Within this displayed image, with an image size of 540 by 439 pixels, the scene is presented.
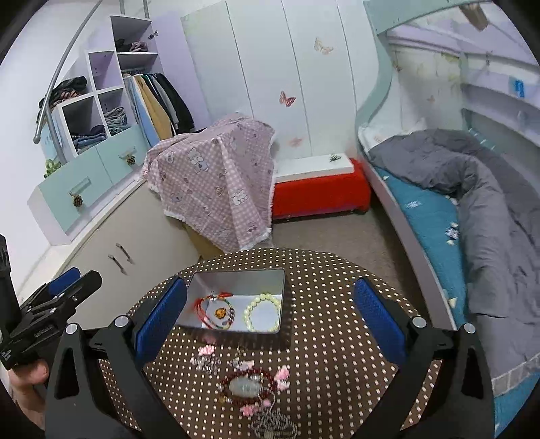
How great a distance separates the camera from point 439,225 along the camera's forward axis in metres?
0.668

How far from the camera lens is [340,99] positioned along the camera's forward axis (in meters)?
1.302

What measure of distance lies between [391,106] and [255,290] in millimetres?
1674

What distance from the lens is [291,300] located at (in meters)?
0.291

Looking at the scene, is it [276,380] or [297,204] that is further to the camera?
[297,204]

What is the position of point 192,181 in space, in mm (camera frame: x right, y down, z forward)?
(-398, -202, 1020)

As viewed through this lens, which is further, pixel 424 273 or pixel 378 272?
pixel 378 272

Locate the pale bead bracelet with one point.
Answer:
[263,312]

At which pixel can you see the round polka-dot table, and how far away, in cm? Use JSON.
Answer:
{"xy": [331, 304], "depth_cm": 28.0}

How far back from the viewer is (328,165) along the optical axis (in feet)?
4.585

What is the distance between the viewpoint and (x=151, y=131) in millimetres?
1036

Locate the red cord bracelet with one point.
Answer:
[216,311]

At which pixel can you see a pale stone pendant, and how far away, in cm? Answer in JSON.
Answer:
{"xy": [246, 387], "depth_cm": 20.0}

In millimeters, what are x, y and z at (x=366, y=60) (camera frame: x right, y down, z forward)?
(712, -1175, 1069)

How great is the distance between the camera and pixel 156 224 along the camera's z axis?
3.363 ft

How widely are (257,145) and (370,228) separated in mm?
963

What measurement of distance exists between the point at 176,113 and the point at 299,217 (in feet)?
4.022

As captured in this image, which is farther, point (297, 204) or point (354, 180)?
point (297, 204)

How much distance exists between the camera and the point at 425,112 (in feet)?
3.874

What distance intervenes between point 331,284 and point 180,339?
261 mm

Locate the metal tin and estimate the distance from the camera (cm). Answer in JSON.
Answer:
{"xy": [236, 280], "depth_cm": 30.2}

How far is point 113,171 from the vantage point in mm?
831
